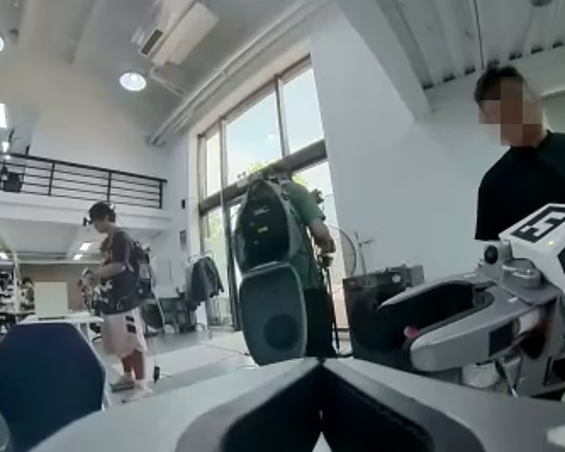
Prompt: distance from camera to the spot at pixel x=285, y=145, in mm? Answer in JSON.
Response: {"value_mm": 4193}

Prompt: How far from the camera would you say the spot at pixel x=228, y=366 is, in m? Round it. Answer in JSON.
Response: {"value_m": 2.62}

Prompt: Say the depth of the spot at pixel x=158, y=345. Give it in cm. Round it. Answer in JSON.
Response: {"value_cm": 385}

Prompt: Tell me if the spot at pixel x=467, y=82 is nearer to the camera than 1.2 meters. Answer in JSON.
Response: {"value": false}

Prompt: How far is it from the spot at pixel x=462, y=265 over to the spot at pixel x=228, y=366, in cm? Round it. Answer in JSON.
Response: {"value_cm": 270}

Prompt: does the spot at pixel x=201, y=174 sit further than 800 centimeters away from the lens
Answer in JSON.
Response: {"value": false}

